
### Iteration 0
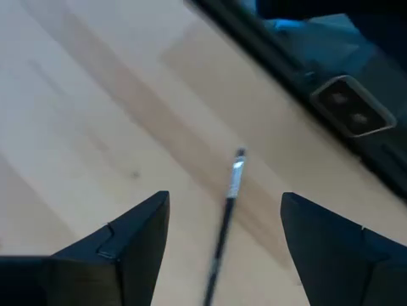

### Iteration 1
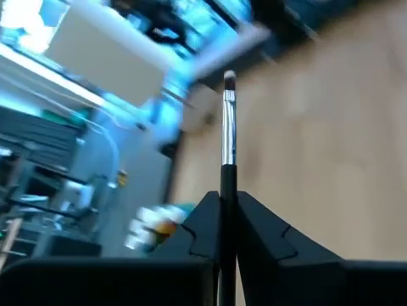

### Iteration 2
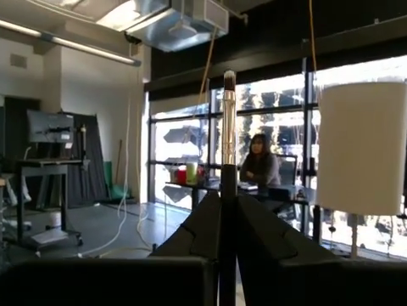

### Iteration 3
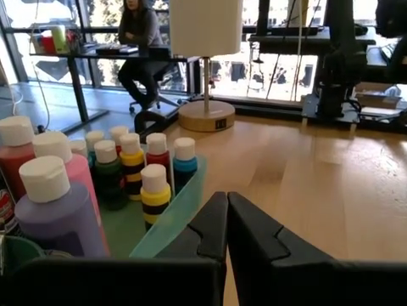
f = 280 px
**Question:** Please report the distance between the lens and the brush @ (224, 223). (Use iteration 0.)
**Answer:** 20.2 cm

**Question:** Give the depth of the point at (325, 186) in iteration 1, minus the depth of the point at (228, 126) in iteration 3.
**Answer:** -22.9 cm

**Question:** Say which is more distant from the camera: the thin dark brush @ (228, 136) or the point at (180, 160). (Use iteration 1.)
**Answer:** The point at (180, 160)

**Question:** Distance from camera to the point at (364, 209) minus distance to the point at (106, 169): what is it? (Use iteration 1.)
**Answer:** -318.6 cm

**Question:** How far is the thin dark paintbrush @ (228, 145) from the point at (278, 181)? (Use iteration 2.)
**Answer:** 288.4 cm

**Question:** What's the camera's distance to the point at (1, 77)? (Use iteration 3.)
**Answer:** 408.2 cm

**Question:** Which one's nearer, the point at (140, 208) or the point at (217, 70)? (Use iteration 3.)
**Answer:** The point at (140, 208)

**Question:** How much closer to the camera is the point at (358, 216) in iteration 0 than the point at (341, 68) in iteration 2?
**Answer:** 299.6 cm

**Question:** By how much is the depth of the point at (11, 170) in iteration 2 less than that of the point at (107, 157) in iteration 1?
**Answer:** 106.5 cm

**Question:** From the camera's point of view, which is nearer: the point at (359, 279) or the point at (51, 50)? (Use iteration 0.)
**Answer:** The point at (359, 279)

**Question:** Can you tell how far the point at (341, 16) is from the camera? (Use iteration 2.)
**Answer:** 309.9 cm

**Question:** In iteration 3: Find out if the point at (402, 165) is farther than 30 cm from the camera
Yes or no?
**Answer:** Yes

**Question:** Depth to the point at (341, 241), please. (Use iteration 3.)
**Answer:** 33.8 cm

